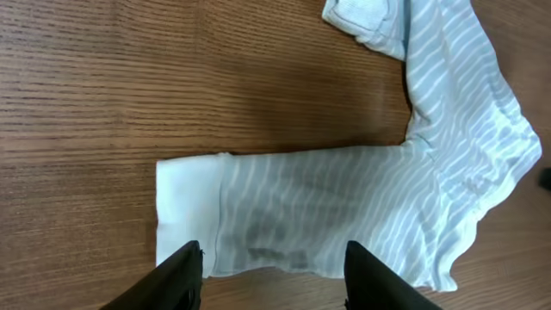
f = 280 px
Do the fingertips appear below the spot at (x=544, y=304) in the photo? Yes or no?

no

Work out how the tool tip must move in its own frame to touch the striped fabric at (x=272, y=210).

left: 0.2cm; down: 4.2cm; forward: 8.1cm

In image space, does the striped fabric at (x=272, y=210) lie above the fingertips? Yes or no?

yes

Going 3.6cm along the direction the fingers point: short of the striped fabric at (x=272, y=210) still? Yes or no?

yes

